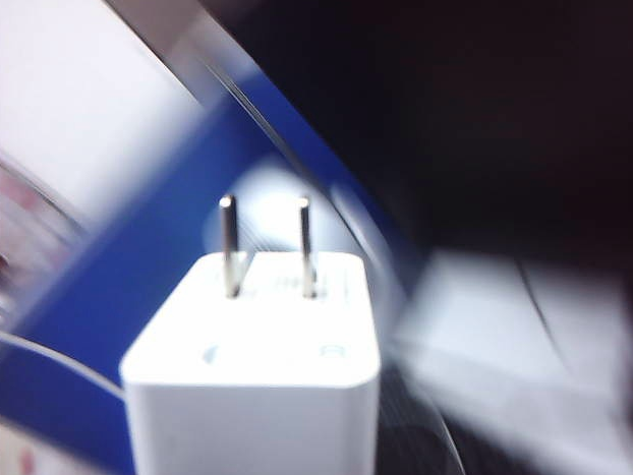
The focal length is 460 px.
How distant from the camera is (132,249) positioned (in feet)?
2.396

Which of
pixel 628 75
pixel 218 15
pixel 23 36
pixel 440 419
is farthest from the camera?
pixel 23 36

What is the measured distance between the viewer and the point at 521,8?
0.799ft

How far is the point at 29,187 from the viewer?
1779 millimetres

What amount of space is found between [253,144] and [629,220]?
644mm

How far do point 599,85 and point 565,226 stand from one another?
13.3cm

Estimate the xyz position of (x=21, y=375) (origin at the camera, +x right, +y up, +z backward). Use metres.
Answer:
(-0.406, -0.191, -0.647)

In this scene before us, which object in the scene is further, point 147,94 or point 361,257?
point 147,94

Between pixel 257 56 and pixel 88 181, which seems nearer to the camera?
pixel 257 56

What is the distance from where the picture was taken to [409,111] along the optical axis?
362mm

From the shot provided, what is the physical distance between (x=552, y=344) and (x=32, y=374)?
0.696 meters

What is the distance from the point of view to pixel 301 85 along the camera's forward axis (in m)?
0.404

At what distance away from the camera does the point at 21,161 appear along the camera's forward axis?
1598 millimetres

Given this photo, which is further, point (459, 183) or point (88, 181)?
point (88, 181)

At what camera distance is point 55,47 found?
163.8 cm

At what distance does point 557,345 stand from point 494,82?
405 mm

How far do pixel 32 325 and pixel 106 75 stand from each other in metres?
1.363

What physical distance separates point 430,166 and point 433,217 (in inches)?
2.75

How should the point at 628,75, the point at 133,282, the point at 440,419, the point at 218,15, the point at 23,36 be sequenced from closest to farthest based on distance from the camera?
the point at 628,75, the point at 218,15, the point at 440,419, the point at 133,282, the point at 23,36

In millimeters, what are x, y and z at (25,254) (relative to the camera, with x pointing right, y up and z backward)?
(-1216, -72, -1968)

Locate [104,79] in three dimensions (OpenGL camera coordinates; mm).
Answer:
(-787, 586, -1737)

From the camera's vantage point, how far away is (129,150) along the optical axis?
1.799 metres

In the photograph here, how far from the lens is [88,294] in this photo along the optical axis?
69.5 centimetres
